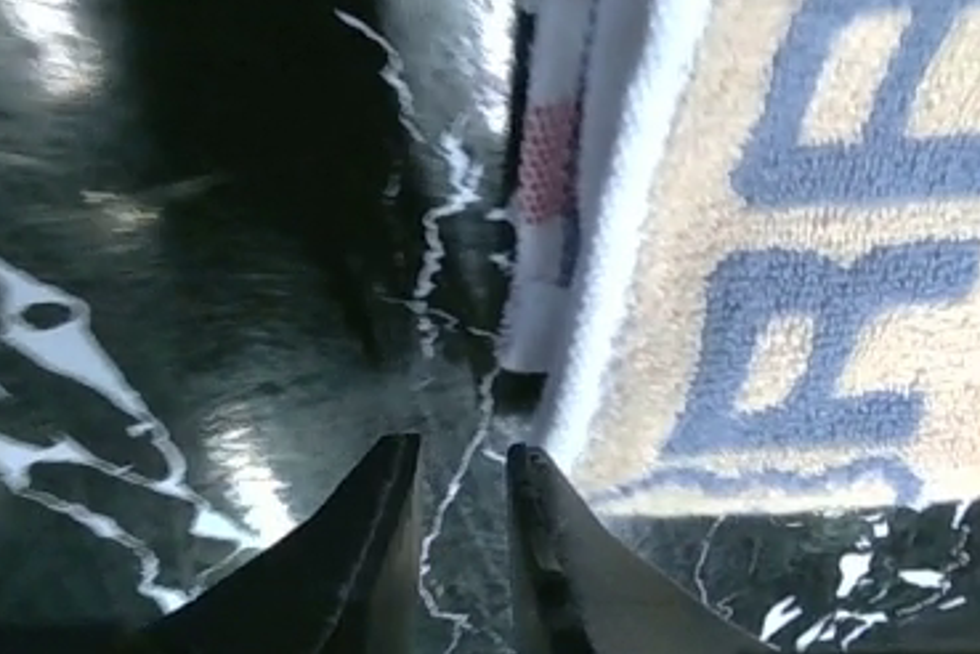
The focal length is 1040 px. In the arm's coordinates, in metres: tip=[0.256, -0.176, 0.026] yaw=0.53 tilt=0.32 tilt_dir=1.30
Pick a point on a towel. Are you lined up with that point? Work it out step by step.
Towel: at (954, 211)
Where the gripper would land: (441, 400)
Gap right in the picture ≈ 0.066 m
Gap up in the picture ≈ 0.037 m
Picture right, in the arm's axes = (cos(yaw), sin(yaw)) = (cos(0.53), sin(0.53)) = (0.863, 0.506)
Picture up, in the arm's axes = (-sin(yaw), cos(yaw)) = (-0.506, 0.863)
Move = gap right * picture right + gap up * picture up = 0.066 * (0.863, 0.506) + 0.037 * (-0.506, 0.863) = (0.038, 0.065) m
Goal = tip + move = (0.256, -0.176) + (0.038, 0.065) = (0.294, -0.111) m
Distance to move = sqrt(0.038^2 + 0.065^2) = 0.075 m
Lined up (within 0.02 m)? 0.075 >= 0.02, so no
